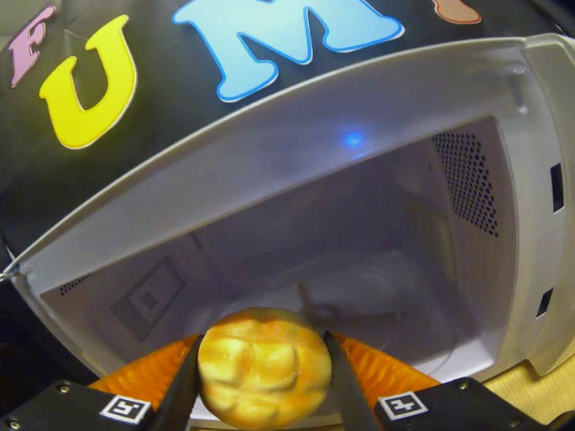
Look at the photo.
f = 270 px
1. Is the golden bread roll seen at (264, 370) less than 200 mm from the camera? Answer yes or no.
yes
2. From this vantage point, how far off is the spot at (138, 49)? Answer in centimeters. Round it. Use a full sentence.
Measured from the camera, the spot at (138, 49) is 39 cm away.
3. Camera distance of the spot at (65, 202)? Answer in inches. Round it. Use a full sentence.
From the lens, the spot at (65, 202) is about 19 in away.
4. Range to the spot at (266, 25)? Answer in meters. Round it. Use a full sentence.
The spot at (266, 25) appears at a camera distance of 0.36 m.
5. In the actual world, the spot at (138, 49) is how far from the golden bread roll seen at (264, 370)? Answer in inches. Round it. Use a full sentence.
Going straight from the spot at (138, 49) to the golden bread roll seen at (264, 370) covers 24 in.
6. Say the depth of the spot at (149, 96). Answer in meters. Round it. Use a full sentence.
The distance from the camera to the spot at (149, 96) is 0.42 m.
